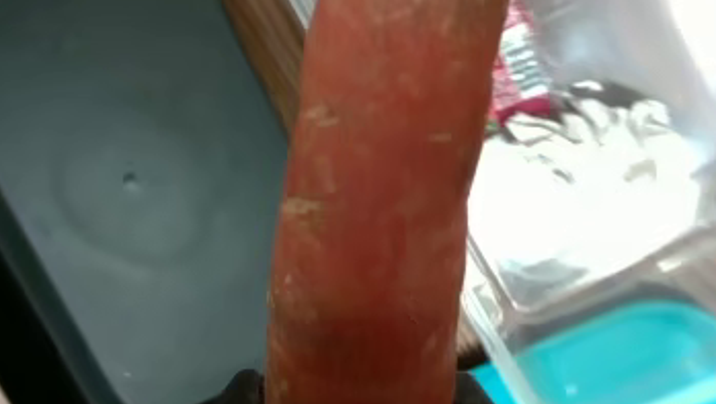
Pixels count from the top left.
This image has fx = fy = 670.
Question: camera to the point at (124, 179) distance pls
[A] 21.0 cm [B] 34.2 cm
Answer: [B]

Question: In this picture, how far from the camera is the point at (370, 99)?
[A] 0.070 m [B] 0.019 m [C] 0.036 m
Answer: [A]

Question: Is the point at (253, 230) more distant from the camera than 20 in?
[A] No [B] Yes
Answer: [A]

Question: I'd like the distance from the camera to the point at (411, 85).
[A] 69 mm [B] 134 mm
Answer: [A]

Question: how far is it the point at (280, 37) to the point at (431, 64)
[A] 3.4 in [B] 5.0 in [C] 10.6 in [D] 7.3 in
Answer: [C]

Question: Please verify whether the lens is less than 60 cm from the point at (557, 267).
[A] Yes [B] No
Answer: [A]

